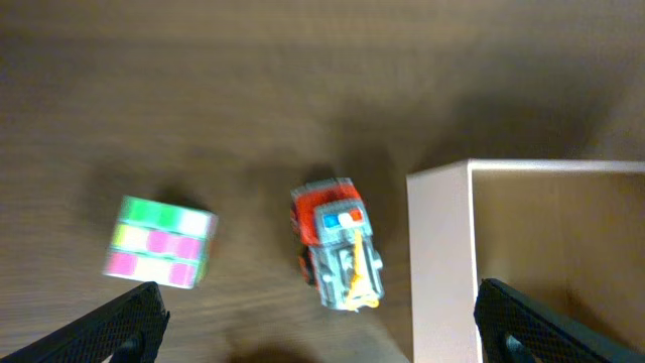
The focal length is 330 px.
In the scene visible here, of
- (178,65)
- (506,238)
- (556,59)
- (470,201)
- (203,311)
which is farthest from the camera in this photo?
(556,59)

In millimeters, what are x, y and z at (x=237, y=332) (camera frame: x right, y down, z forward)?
(-79, 136, 297)

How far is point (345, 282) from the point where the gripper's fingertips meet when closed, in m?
0.162

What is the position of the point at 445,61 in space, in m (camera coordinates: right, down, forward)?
(0.139, -0.139, 0.373)

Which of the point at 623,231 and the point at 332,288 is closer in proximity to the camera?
the point at 332,288

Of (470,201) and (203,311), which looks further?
(203,311)

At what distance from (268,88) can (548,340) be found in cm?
31.2

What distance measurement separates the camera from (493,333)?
0.286 feet

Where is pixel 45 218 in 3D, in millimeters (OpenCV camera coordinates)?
(-243, 31, 282)

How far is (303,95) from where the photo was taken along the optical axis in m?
0.338

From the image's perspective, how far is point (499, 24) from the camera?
393 millimetres

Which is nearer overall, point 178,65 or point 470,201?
point 470,201

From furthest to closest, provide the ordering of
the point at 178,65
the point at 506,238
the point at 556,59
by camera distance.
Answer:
the point at 556,59
the point at 506,238
the point at 178,65

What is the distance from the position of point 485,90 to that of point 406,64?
99mm

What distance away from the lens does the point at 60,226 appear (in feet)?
0.930

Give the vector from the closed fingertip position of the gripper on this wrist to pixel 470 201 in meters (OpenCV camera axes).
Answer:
(0.110, -0.020, 0.149)

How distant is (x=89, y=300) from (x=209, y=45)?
0.851 feet

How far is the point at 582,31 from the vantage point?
1.358ft

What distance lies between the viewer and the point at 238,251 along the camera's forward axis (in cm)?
30.6

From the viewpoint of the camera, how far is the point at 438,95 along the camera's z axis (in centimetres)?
36.5

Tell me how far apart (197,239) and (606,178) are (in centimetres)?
37.7

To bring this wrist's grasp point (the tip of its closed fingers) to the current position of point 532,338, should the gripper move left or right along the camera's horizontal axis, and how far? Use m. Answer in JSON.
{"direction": "right", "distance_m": 0.047}

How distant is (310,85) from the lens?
1.118 feet

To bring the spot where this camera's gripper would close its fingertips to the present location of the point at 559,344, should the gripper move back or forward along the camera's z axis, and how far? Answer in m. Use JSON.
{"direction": "back", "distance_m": 0.031}

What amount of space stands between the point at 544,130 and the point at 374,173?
22.0 cm

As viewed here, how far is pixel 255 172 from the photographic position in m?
0.319

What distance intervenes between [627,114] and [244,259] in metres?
0.495
